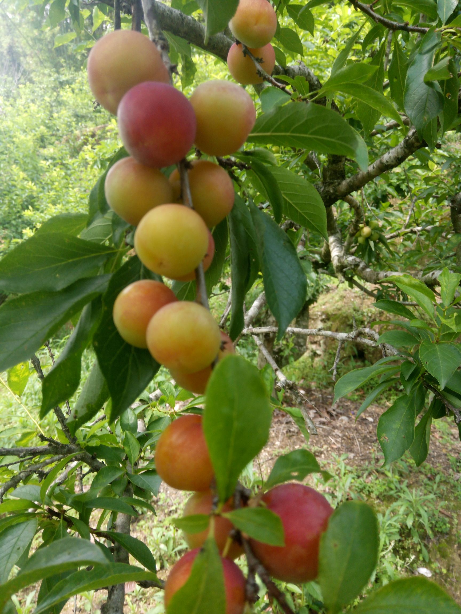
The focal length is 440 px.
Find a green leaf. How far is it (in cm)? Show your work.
Pixel: (121, 353)
Edges: (121, 267), (123, 411)
Span in pixels = sqrt((123 - 121)^2 + (411 - 267)^2) = 144 px
True span ≈ 7.5 cm
Depth = focal length * true span / span in pixels = 440 * 7.5 / 144 = 22.9 cm
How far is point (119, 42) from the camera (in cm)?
22.3
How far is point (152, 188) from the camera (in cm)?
21.4
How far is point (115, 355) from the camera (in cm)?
22.9
